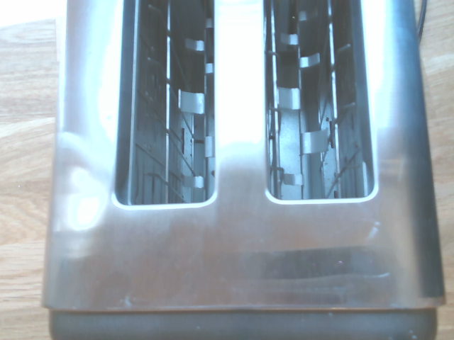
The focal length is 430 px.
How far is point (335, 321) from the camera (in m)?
0.144
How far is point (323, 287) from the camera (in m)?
0.144
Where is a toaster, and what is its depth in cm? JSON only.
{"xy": [235, 247], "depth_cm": 14.8}
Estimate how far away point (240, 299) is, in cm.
14.5
